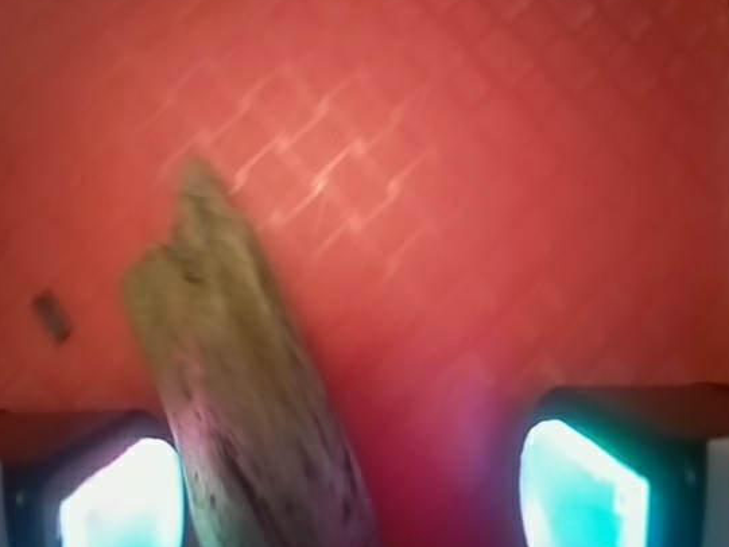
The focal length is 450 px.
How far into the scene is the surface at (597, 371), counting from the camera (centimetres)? 8.6 cm
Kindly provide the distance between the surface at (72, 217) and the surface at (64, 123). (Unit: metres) 0.020 m
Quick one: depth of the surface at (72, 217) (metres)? 0.080 m
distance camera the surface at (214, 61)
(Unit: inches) 3.4 in
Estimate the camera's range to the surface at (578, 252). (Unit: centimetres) 8.7 cm
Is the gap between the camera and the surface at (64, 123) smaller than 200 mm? Yes
